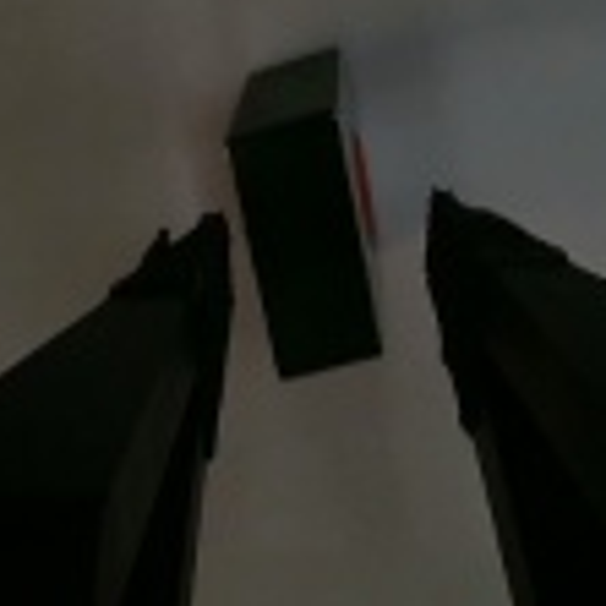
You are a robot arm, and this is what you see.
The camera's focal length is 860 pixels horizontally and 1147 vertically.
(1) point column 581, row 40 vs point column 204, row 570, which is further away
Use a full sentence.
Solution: Measured from the camera, the farther of point column 581, row 40 and point column 204, row 570 is point column 204, row 570.
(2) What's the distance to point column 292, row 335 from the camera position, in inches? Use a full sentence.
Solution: Point column 292, row 335 has a depth from the camera of 6.1 inches.
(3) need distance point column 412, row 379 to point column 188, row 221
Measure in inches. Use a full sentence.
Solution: Point column 412, row 379 and point column 188, row 221 are 2.2 inches apart.
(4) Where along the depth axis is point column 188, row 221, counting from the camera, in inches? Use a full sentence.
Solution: The estimated depth of point column 188, row 221 from the camera is 7.1 inches.
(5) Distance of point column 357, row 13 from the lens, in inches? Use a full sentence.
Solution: Measured from the camera, point column 357, row 13 is 6.4 inches away.
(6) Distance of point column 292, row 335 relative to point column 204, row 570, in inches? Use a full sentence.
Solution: Measured point to point, point column 204, row 570 and point column 292, row 335 are 2.9 inches apart.
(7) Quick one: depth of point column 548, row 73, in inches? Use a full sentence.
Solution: Relative to the camera, point column 548, row 73 sits at a depth of 6.5 inches.
